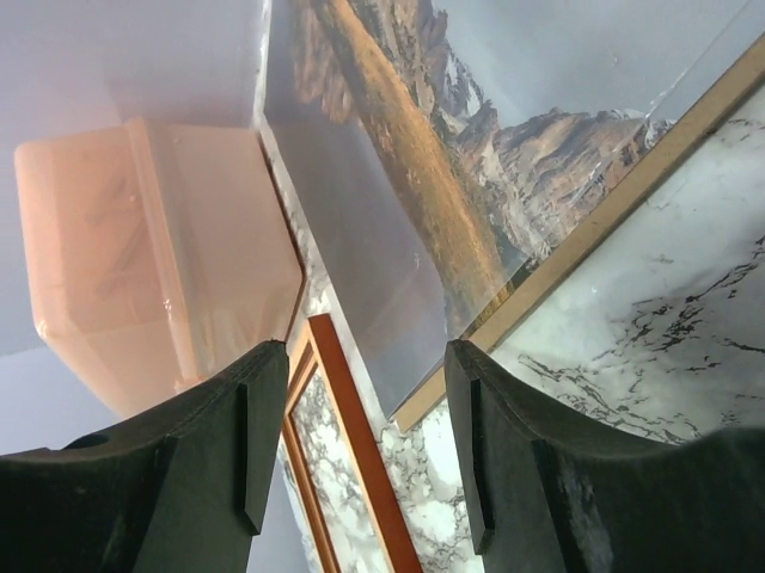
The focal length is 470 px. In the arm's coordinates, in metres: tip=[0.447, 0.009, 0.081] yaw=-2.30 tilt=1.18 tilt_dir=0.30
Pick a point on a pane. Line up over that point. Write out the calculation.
Pane: at (360, 554)
Going straight down, the gripper lands at: (522, 313)
Gap right in the picture: about -0.204 m
Gap up in the picture: about -0.357 m
Picture right, in the arm's axes = (cos(yaw), sin(yaw)) = (cos(-2.30), sin(-2.30)) = (-0.666, -0.746)
Picture up, in the arm's axes = (-sin(yaw), cos(yaw)) = (0.746, -0.666)
Move = gap right * picture right + gap up * picture up = -0.204 * (-0.666, -0.746) + (-0.357) * (0.746, -0.666) = (-0.130, 0.390) m
Goal = tip + move = (0.447, 0.009) + (-0.130, 0.390) = (0.317, 0.399) m
Distance to move = sqrt((-0.130)^2 + 0.390^2) = 0.411 m
Lined up already (within 0.02 m)? 0.411 >= 0.02, so no
